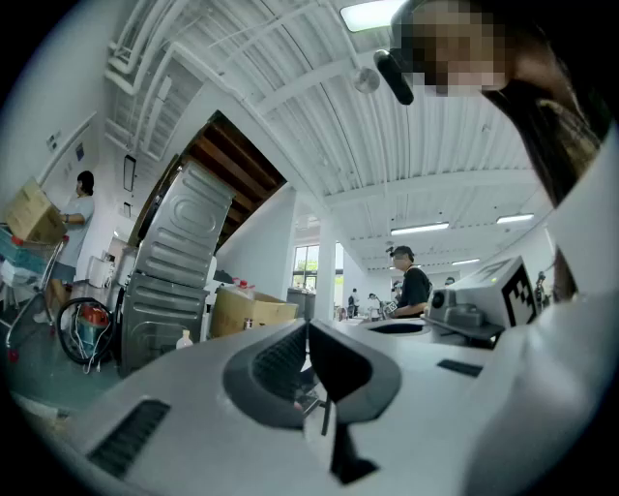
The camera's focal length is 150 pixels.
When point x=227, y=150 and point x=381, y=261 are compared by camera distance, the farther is point x=381, y=261.
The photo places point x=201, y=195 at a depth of three feet.
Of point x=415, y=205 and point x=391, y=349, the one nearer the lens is point x=391, y=349.
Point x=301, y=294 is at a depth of seven feet.
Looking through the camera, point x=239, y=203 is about six feet away.
